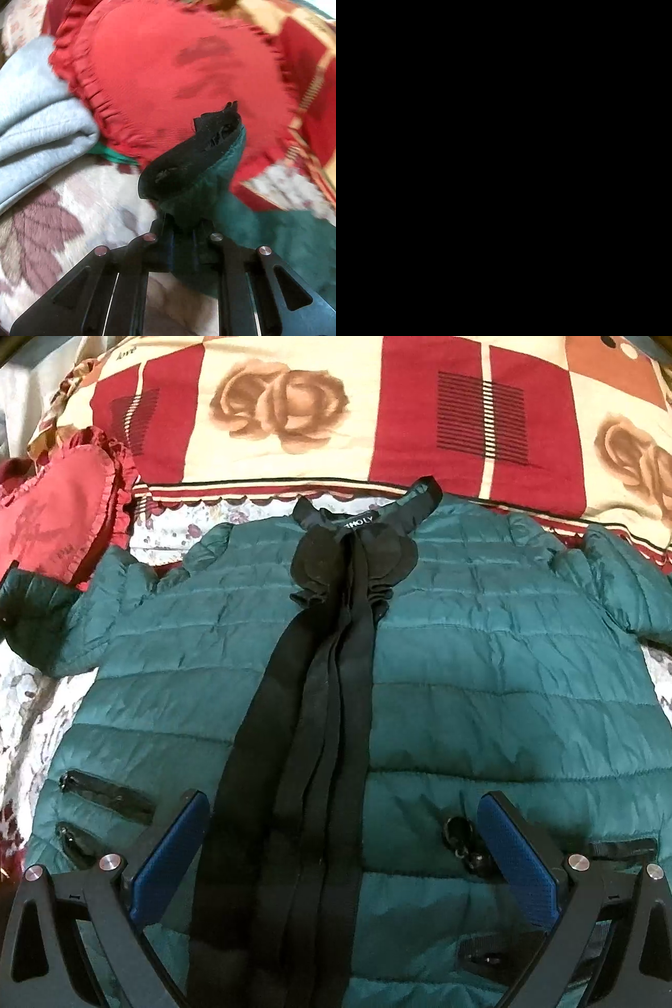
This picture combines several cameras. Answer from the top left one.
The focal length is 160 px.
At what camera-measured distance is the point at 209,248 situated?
0.233ft

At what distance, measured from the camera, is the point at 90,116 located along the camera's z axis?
128mm

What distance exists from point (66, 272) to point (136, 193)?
120 millimetres

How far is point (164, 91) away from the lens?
139mm

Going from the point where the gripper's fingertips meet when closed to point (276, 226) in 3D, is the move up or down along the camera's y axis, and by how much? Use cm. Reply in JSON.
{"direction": "down", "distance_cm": 4.7}

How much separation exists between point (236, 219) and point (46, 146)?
20.3 centimetres

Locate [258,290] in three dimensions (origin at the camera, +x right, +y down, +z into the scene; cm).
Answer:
(3.8, 5.4, 4.5)

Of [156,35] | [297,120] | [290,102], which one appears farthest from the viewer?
[297,120]

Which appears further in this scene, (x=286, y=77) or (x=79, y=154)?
(x=286, y=77)

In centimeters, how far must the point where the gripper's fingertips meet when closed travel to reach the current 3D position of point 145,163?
6.6

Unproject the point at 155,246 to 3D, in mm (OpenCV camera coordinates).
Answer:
(-7, 38, 72)

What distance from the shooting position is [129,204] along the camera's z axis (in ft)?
0.564

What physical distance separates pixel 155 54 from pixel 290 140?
0.253 meters

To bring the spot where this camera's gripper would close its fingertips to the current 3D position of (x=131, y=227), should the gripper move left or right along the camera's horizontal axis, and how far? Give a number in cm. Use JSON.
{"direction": "left", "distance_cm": 5.2}

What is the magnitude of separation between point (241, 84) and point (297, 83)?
18.8cm

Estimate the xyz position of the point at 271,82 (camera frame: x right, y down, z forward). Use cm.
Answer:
(14.5, -12.5, 16.9)

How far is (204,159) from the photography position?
0.245ft

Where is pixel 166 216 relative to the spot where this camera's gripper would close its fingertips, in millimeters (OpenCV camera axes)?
(-12, -8, -38)

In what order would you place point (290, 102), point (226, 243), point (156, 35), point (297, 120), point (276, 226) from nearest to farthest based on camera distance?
1. point (226, 243)
2. point (156, 35)
3. point (276, 226)
4. point (290, 102)
5. point (297, 120)

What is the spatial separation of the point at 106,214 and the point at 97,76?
0.139 meters

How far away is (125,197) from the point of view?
6.70 inches

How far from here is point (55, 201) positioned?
0.416 feet

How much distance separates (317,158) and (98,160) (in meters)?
0.361

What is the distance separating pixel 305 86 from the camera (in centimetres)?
19.5

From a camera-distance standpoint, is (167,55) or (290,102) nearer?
(167,55)

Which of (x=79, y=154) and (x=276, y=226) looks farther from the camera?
(x=276, y=226)

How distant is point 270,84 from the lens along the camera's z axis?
0.553ft
